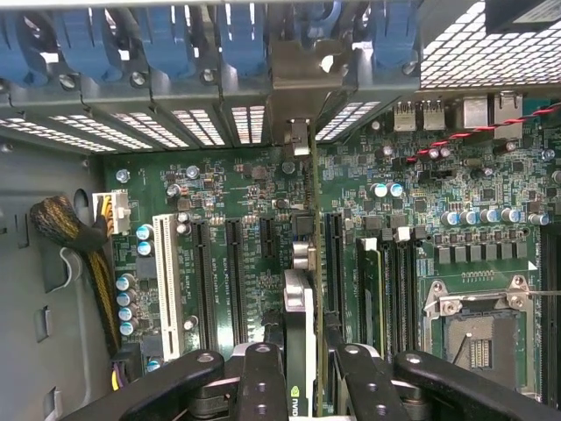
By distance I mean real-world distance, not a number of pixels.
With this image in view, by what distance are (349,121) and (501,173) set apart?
0.436 ft

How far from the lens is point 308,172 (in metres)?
0.212

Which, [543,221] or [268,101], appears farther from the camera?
[543,221]

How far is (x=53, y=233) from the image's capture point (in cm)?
14.0

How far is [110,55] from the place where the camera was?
9.0 centimetres

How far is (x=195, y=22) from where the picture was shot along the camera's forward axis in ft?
0.309

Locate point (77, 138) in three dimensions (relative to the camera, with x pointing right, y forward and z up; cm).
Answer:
(-8.9, 15.0, 3.4)

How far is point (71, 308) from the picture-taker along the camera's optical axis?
17.3cm

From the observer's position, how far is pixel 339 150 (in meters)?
0.214

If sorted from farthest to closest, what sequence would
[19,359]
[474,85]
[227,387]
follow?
[474,85] > [19,359] > [227,387]

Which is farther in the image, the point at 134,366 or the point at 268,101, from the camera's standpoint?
the point at 134,366

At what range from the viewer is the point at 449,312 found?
21.7 centimetres

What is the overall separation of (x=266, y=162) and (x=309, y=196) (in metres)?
0.034

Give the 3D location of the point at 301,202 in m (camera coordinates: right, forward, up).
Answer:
(0.013, 0.214, 0.008)

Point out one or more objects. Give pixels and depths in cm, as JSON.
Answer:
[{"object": "graphics card", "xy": [298, 307], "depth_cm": 14.0}]

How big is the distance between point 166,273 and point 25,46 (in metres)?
0.136

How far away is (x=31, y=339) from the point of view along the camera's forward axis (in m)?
0.144

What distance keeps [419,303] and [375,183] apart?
8.3cm
